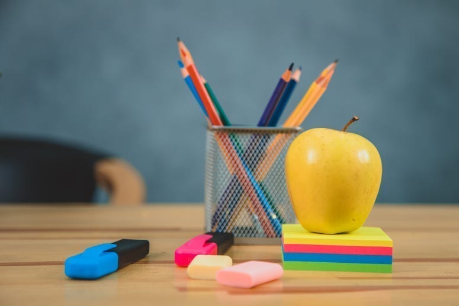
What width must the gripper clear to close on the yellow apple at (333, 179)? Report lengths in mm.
~71 mm.
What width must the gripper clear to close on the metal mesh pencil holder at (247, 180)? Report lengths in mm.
~69 mm.
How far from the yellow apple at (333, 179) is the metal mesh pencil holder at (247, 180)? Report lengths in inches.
~4.1 in.
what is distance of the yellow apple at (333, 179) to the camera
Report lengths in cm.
~62.2 cm.
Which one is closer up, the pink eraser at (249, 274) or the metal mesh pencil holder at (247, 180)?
The pink eraser.
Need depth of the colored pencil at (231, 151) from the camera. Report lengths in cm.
~71.4 cm.
